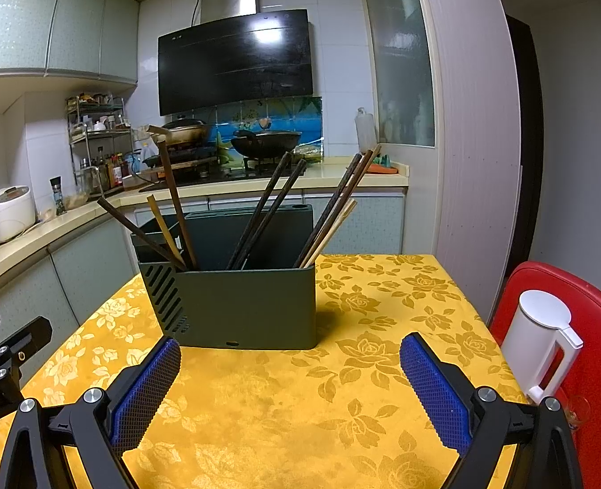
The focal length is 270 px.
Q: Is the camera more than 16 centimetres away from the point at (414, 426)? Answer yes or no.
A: yes
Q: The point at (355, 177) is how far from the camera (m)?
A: 0.277
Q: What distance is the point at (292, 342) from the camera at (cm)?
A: 31.5
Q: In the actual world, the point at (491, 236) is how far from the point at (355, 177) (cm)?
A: 70.6
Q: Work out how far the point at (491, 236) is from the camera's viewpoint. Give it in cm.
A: 71.6
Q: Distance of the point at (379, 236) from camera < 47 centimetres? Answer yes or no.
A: no
